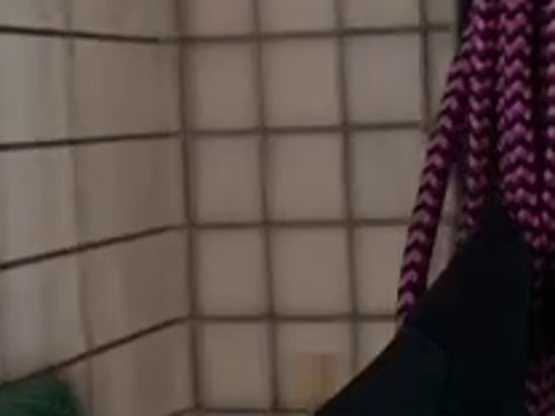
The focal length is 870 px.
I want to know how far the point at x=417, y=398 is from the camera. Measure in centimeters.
Roughly 6.4 centimeters.
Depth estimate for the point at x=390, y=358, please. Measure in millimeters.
Roughly 71 millimeters.
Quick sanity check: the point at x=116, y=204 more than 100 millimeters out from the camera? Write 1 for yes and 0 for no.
1
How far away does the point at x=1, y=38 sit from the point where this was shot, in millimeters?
Roughly 293 millimeters.
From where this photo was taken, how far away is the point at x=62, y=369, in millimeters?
Roughly 298 millimeters.
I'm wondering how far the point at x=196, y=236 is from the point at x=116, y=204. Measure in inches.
Roughly 1.1 inches.
